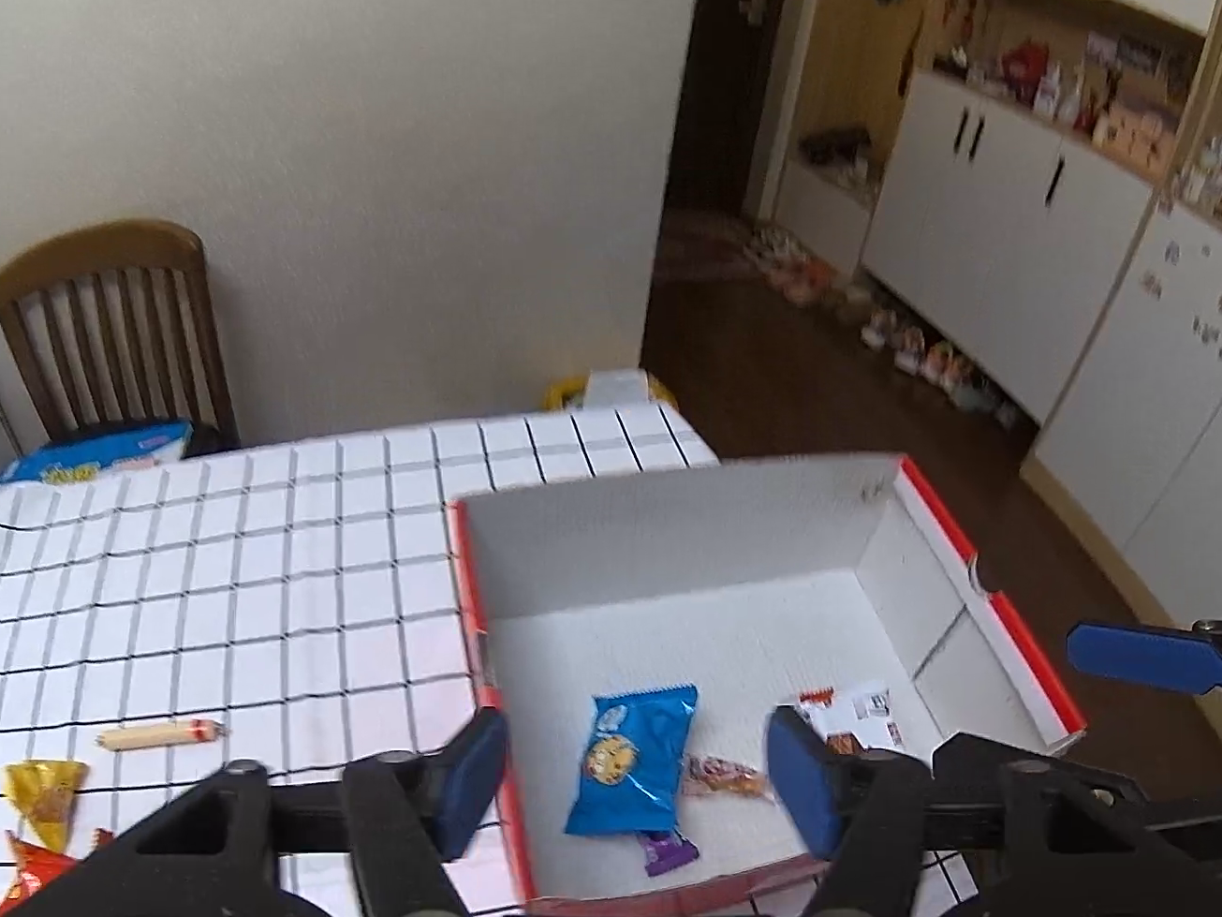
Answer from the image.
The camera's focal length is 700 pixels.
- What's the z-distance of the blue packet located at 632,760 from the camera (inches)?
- 13.1 in
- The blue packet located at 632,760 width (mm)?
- 49 mm
